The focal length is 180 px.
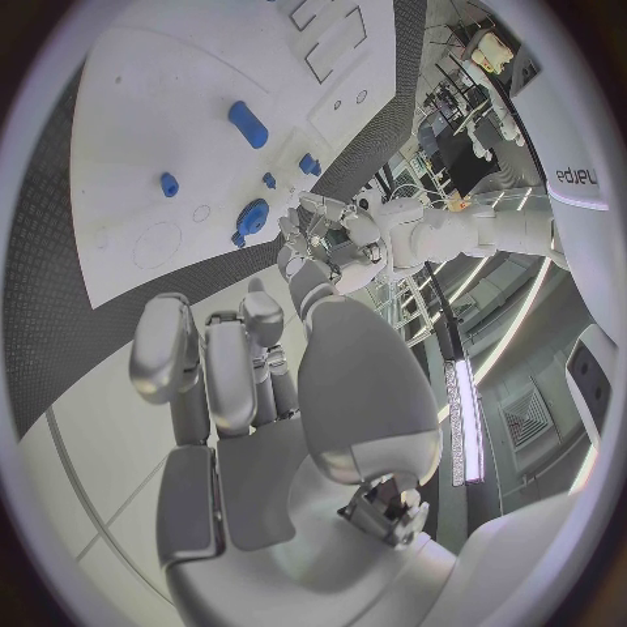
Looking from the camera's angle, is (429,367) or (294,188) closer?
(294,188)

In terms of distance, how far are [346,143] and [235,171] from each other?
0.783 ft

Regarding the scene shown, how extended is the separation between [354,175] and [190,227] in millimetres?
478

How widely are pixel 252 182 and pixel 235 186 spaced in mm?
28

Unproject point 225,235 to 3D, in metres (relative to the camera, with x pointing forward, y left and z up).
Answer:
(0.262, 0.137, 0.102)

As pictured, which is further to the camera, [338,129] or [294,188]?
[294,188]

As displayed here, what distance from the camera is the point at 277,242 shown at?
486mm

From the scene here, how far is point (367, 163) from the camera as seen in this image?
0.446 metres

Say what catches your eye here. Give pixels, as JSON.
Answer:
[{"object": "board", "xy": [157, 131]}]

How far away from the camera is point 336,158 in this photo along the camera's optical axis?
31.3 centimetres

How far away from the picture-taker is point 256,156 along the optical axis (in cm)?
17.6

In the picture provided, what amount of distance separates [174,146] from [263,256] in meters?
0.403

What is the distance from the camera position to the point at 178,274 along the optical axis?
236mm

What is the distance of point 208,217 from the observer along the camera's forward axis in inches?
7.82

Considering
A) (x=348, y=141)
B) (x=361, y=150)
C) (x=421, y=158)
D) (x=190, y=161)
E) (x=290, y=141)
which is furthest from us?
(x=421, y=158)

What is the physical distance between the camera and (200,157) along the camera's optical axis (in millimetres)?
121

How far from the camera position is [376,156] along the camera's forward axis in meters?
0.436

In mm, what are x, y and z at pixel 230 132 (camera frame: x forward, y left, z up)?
(122, 73, 136)
